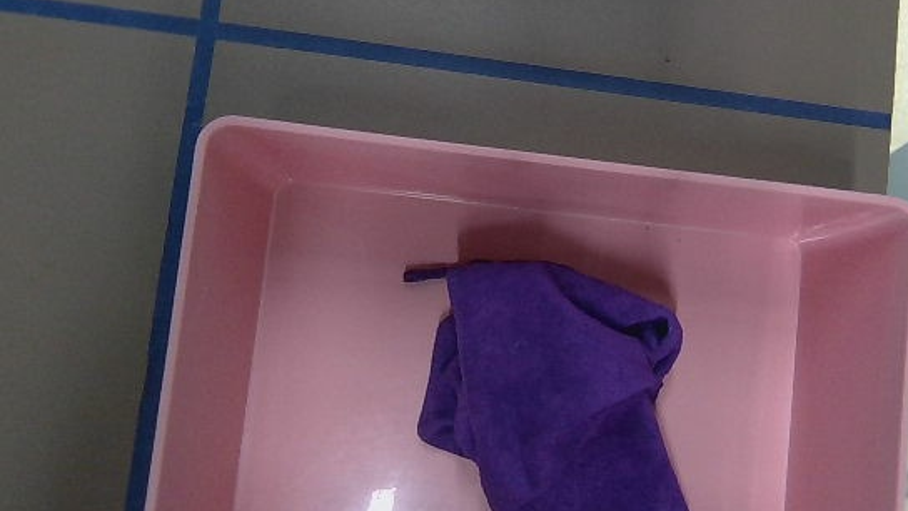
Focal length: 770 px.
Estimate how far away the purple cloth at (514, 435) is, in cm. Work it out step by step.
Actual span ≈ 12.5 cm
Edge pixels: (425, 443), (658, 423)
Span in the image = √((658 - 425)² + (443 - 423)²) = 234 px
Distance = focal length · actual span / span in the image = 770 · 12.5 / 234 = 41.1 cm
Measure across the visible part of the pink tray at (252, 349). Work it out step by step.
Actual span ≈ 32.6 cm
Edge pixels: (165, 381), (905, 422)
Span in the image = √((905 - 165)² + (422 - 381)²) = 741 px
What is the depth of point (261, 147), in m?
0.357
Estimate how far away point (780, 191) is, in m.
0.349
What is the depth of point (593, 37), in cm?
45.2
